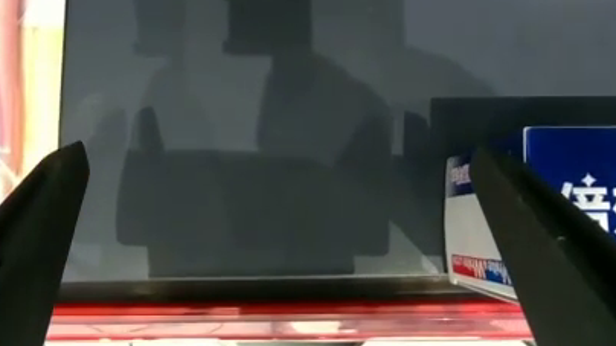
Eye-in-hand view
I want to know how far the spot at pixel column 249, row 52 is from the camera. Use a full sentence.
From the viewpoint of this photo, the spot at pixel column 249, row 52 is 18.0cm away.
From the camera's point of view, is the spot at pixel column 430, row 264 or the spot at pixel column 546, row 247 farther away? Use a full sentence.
Of the pair the spot at pixel column 546, row 247 and the spot at pixel column 430, row 264, the one farther out is the spot at pixel column 430, row 264.
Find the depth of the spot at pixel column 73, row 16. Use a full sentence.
The photo places the spot at pixel column 73, row 16 at a depth of 17.7cm.
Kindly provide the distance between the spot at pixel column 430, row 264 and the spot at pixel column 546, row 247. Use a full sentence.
A straight line from the spot at pixel column 430, row 264 to the spot at pixel column 546, row 247 would be 7.7cm long.
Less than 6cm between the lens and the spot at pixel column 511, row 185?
nope
